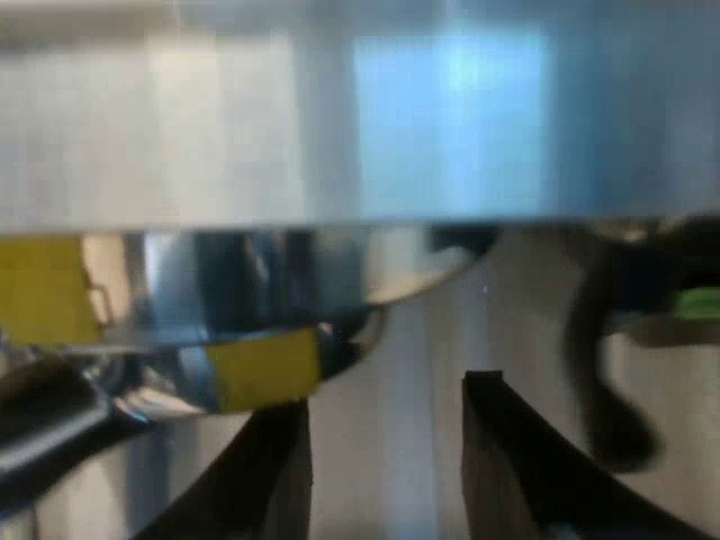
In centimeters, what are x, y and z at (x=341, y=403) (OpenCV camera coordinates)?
(-0.8, 3.3, 18.9)

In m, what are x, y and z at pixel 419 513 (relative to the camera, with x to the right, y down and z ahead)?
(0.014, 0.065, 0.193)

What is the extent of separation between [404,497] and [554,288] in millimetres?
71

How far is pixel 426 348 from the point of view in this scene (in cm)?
18.4

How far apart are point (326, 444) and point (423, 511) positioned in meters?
0.033

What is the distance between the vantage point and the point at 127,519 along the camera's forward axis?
195 mm

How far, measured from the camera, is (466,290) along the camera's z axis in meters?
0.181

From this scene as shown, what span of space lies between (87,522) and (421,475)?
0.313 ft

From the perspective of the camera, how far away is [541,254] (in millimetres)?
176

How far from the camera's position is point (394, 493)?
0.193 m

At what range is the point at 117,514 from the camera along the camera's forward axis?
19.5 centimetres

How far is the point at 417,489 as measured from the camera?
192 millimetres

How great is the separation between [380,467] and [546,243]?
0.250 feet

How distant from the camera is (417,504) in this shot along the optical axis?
0.632ft

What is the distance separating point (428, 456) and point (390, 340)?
0.034 meters

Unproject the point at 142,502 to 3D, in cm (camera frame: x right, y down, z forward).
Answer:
(-6.3, 6.1, 19.3)

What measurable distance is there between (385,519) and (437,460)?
2.3 cm

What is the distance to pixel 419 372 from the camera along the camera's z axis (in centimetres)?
18.6
